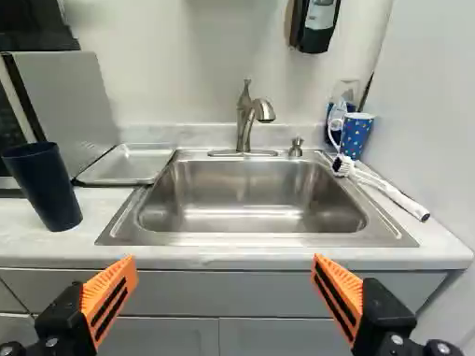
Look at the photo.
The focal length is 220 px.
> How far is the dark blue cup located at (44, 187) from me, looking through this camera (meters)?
The dark blue cup located at (44, 187) sits about 0.410 m away.
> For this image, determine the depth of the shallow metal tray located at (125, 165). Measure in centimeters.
Around 74.6 cm.
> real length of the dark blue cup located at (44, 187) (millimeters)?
About 181 mm.
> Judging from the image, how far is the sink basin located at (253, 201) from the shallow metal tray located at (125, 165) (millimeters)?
It comes to 473 mm.
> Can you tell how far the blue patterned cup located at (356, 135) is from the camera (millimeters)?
The depth is 715 mm.
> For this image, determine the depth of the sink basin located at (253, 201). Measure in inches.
Its depth is about 33.7 in.
